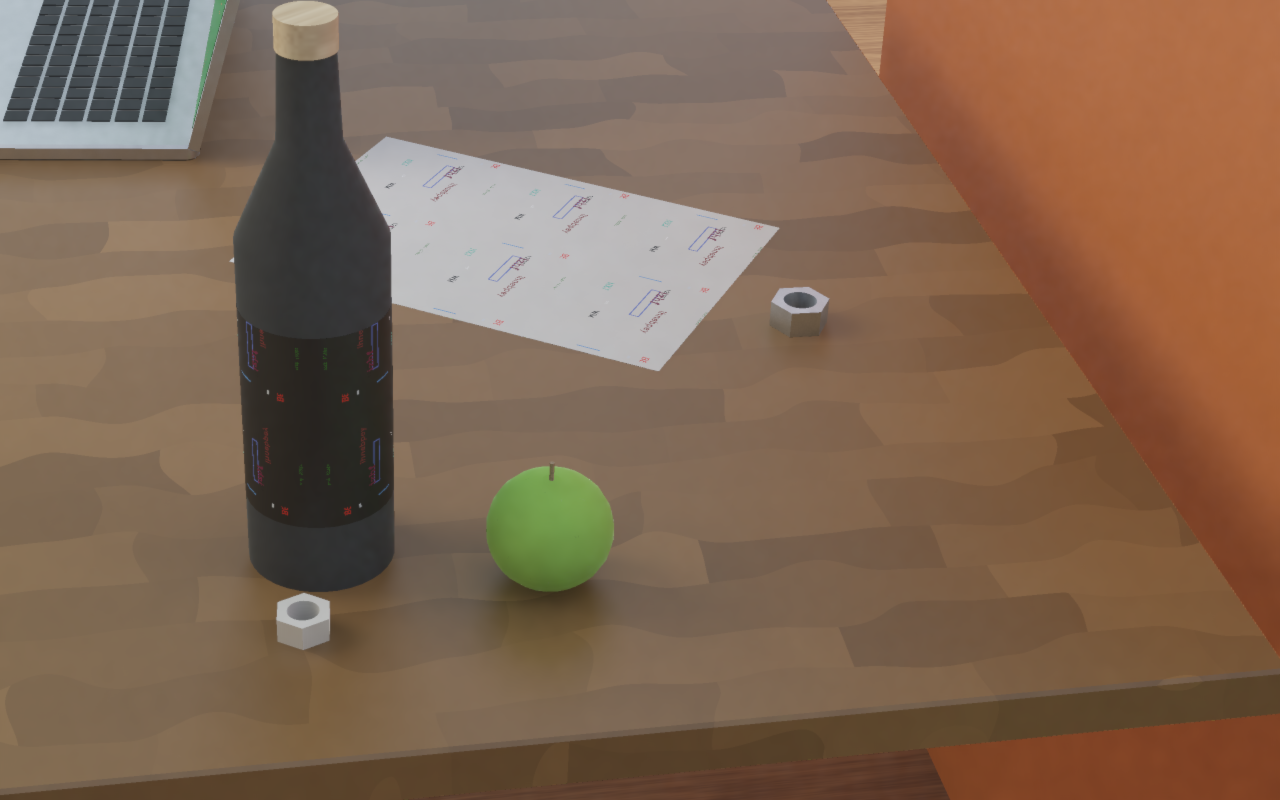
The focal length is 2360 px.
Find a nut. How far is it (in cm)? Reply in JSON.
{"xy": [303, 621], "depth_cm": 116.7}
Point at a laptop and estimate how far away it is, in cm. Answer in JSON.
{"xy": [109, 77], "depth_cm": 171.0}
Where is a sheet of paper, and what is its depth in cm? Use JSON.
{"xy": [552, 253], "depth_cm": 153.5}
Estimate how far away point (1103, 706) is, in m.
1.180
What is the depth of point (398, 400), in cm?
137.3
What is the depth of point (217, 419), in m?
1.347
